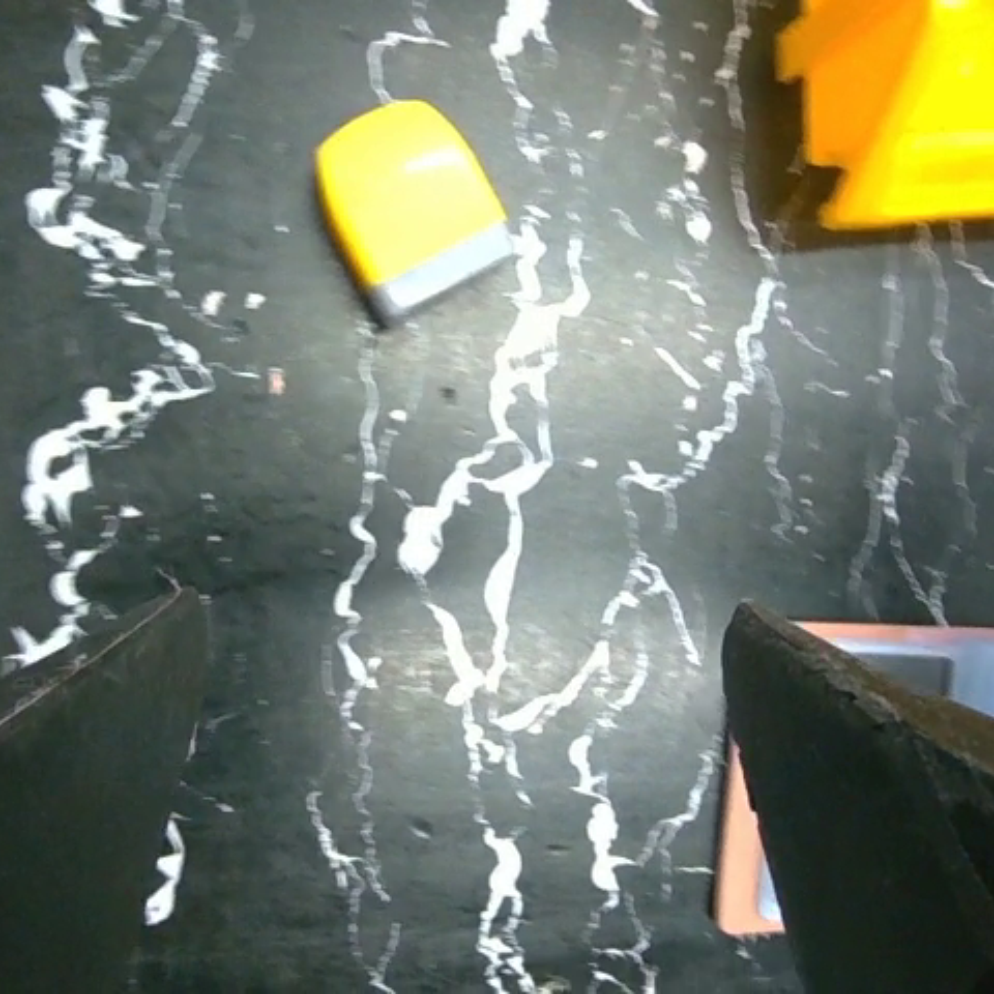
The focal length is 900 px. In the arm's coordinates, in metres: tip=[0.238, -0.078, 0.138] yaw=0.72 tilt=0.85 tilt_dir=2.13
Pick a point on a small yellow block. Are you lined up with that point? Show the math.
Small yellow block: at (413, 206)
Spot straight below the gripper: (390, 545)
Error right in the image ≈ 0.004 m
Error up in the image ≈ 0.095 m
Image right, in the arm's axes = (cos(yaw), sin(yaw)) = (cos(0.72), sin(0.72)) = (0.752, 0.659)
Image up, in the arm's axes = (-sin(yaw), cos(yaw)) = (-0.659, 0.752)
Move = error right × image right + error up × image up = 0.004 × (0.752, 0.659) + 0.095 × (-0.659, 0.752) = (-0.060, 0.074) m
Target = tip + move = (0.238, -0.078) + (-0.060, 0.074) = (0.178, -0.004) m
Distance to move = √((-0.060)² + 0.074²) = 0.095 m
Lined up (within 0.02 m)? 0.095 ≥ 0.02, so no
